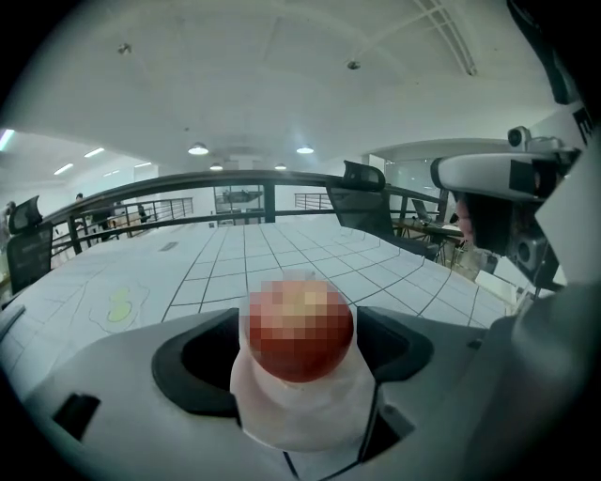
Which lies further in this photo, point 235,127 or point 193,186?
point 235,127

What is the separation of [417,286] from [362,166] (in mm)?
841

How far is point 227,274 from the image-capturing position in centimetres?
24.4

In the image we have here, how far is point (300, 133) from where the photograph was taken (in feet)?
13.546

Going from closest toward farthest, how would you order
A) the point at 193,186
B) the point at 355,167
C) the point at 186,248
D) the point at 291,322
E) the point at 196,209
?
1. the point at 291,322
2. the point at 186,248
3. the point at 193,186
4. the point at 355,167
5. the point at 196,209

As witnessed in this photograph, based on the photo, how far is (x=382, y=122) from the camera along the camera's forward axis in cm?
261.2

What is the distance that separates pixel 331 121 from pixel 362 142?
1.122 metres

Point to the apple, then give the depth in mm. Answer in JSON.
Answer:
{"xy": [300, 330], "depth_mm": 60}

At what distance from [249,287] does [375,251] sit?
328mm

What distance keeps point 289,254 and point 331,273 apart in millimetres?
122

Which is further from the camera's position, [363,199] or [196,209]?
[196,209]

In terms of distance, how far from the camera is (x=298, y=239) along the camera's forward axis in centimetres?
45.9

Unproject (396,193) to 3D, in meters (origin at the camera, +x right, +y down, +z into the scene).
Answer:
(0.884, -0.428, 1.145)

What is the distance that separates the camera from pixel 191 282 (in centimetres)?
20.8

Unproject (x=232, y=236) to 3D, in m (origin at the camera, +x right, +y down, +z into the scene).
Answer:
(-0.248, -0.009, 0.470)

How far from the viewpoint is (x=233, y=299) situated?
18.5 cm

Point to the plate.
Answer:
(300, 424)

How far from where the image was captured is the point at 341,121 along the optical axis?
3.417 metres

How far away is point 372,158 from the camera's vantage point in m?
3.814
